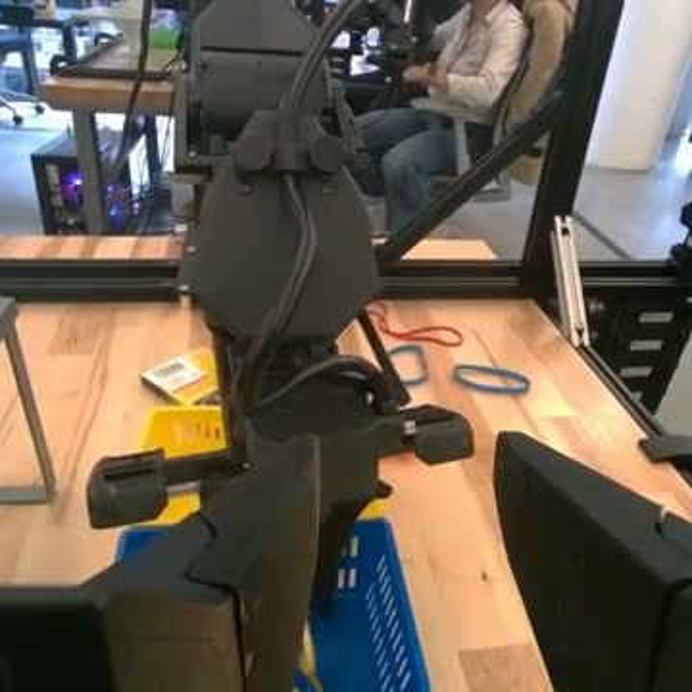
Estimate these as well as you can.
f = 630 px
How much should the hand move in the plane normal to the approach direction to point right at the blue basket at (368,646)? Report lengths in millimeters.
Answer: left: 5, down: 226
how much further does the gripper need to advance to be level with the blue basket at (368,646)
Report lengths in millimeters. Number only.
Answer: 181
